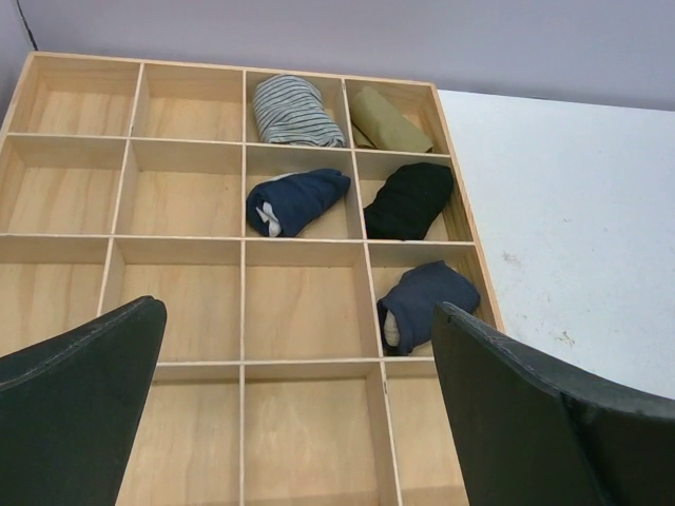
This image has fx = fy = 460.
Measure the straight-line distance from the spot at pixel [0, 22] to the spot at pixel [375, 315]. I need it in cm.
~46.6 centimetres.

Can you tell how far the spot at pixel [231, 347] is from the camera? I need it in cm.
~38.9 centimetres.

Can you tell how far the spot at pixel [0, 22] is from the camera? I need it in cm.
~43.3 centimetres.

closer to camera: the spot at pixel [375, 315] or the spot at pixel [181, 189]?
The spot at pixel [375, 315].

